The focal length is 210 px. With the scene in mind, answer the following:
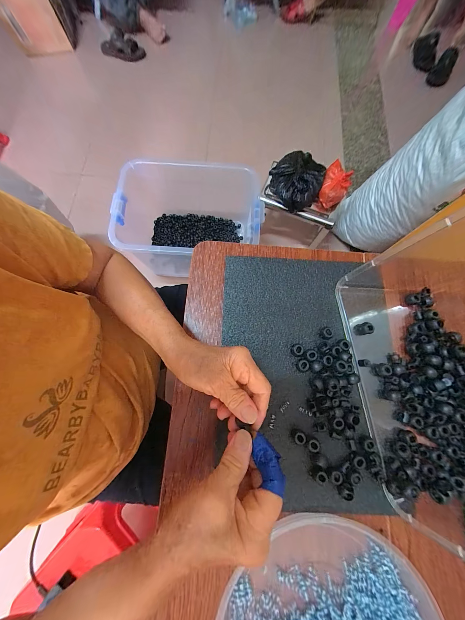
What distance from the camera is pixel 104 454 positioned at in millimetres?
288

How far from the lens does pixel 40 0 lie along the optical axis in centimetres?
113.2

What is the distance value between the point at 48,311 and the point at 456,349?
1.627 ft

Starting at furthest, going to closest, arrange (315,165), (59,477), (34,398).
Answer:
(315,165) > (59,477) > (34,398)

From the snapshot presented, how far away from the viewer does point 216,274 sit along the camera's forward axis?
1.121ft

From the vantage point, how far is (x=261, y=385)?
21.3 cm

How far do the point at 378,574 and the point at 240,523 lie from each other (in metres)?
0.235

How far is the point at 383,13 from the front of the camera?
1.469m

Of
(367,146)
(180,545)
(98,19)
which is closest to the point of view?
(180,545)

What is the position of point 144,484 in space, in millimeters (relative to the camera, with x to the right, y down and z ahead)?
(-162, 323, 386)

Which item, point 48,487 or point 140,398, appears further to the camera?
point 140,398

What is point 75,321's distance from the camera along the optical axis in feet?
0.777

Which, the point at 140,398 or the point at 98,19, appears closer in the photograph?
the point at 140,398

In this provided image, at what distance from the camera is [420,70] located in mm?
1478

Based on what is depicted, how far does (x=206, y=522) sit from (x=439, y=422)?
1.023 feet

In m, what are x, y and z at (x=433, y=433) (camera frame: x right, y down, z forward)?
(0.259, 0.160, 0.269)

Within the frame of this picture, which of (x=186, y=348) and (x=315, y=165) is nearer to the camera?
(x=186, y=348)

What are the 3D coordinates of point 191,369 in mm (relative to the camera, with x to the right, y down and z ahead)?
(-42, 60, 212)

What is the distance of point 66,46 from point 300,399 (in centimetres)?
230.6

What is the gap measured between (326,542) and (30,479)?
0.336 meters

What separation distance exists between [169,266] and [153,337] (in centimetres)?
70.2

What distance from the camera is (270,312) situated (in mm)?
315

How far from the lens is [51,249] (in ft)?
0.690
